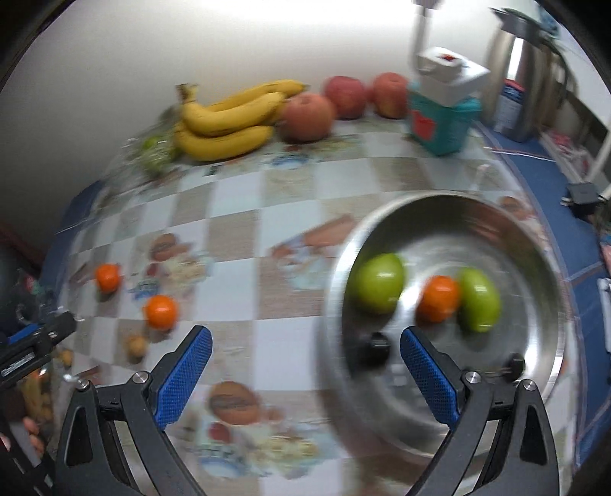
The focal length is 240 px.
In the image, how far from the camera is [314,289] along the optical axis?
0.665 feet

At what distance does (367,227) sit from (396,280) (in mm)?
49

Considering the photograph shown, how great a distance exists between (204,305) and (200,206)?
0.13m

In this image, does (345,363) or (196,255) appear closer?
(345,363)

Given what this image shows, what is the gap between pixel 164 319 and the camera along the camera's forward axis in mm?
188

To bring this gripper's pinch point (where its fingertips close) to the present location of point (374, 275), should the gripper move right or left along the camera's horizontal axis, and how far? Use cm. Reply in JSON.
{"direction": "right", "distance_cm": 5.0}

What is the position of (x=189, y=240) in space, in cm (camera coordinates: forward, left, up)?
(25.3, 13.5, 2.6)

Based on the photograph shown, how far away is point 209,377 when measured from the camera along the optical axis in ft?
0.59

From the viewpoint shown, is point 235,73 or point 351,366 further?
point 235,73

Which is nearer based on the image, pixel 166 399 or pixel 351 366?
pixel 166 399

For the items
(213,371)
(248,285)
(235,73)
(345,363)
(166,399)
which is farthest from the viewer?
(235,73)

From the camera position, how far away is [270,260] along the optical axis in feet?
0.73

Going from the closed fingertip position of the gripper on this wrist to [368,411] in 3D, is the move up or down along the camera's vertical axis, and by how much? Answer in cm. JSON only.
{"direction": "down", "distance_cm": 6.2}

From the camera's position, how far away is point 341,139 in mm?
289

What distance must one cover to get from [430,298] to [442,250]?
7.0 cm

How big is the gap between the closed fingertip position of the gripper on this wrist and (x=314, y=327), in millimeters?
61

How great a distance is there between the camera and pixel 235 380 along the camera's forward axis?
0.18 metres

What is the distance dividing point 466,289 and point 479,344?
5.6cm

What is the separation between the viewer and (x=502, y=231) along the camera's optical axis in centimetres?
17.2

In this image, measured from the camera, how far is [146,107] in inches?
12.73

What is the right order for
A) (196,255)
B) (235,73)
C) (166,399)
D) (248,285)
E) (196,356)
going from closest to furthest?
(166,399) → (196,356) → (248,285) → (196,255) → (235,73)

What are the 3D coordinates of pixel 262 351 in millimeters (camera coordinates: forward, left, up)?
(185, 35, -75)

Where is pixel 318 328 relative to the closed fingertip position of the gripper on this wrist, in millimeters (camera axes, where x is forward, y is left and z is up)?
(58, -10, -18)

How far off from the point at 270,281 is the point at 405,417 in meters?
0.17

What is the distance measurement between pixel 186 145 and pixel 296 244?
0.823ft

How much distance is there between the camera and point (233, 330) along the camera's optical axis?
0.20 m

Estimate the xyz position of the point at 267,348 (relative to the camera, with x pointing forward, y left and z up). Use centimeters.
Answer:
(18.6, 3.1, -7.3)
